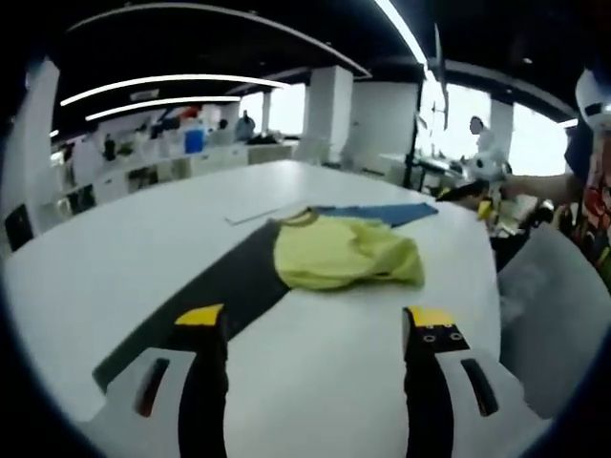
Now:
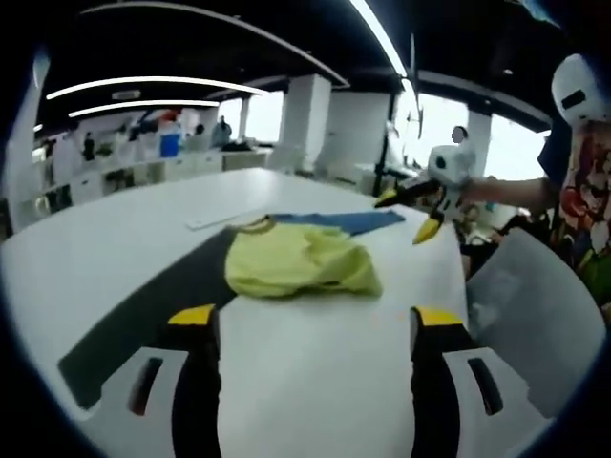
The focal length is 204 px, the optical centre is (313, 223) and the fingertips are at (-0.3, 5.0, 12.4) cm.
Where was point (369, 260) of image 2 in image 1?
[416, 251]
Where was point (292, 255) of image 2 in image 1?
[340, 247]
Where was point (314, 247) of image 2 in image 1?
[361, 239]
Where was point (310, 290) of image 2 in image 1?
[364, 281]
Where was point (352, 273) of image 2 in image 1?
[401, 264]
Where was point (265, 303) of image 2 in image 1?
[320, 296]
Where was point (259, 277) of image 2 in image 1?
[311, 269]
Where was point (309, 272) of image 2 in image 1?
[362, 263]
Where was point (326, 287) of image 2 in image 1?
[378, 278]
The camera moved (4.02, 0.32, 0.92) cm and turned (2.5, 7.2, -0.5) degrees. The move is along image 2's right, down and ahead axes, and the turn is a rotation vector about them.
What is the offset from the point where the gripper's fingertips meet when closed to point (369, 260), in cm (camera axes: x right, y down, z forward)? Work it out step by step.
Same point in image 1: (416, 251)
Lens distortion: too large to triangulate
Depth by eye: about 28.9 cm
Right of the camera: about 8.4 cm
Down from the camera: about 5.3 cm
From the fingertips = (right, down, depth) - fingertips = (8.4, 5.3, 28.9) - (-0.3, 5.0, 12.4) = (8.7, 0.3, 16.5) cm
Between the fingers? no
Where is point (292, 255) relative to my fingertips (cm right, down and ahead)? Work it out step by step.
Same point in image 1: (340, 247)
Lens distortion: small
With the camera's turn undone = (340, 247) rotated by (-2.5, -7.2, 0.5) degrees = (314, 256)
Shift in x = 314 - 292 = 22 px
Pixels from centre = 314 - 313 = 1 px
Depth = (focal length * move right - pixels from centre * move ahead) / shift = (204 * 4.02 - 1 * 0.92) / 22 = (820.08 - 0.92) / 22 = 819.16 / 22 = 37.2 cm
Right of the camera = (x - centre x) * depth / focal length = (292 - 313) * 37.2 / 204 = -3.8 cm
Down from the camera = (y - centre y) * depth / focal length = (255 - 223) * 37.2 / 204 = 5.8 cm
From the fingertips = (right, down, depth) - fingertips = (-3.8, 5.8, 37.2) - (-0.3, 5.0, 12.4) = (-3.5, 0.8, 24.8) cm
Between the fingers? no
